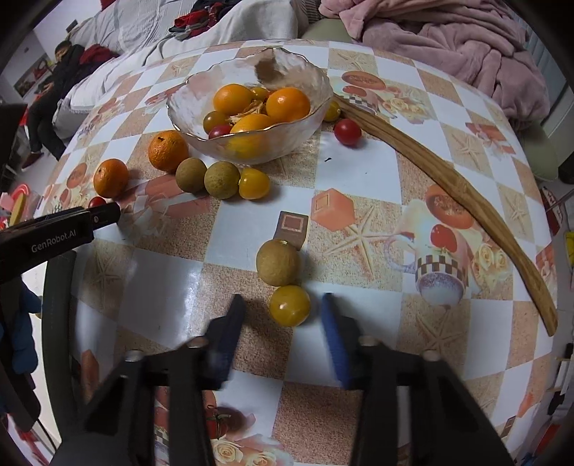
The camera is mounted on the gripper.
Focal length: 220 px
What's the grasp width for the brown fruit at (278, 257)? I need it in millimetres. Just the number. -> 23
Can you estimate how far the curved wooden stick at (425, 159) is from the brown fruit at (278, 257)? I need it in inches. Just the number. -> 5.8
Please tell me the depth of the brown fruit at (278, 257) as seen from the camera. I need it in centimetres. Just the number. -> 11.5
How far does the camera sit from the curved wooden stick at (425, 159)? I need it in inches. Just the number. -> 5.7
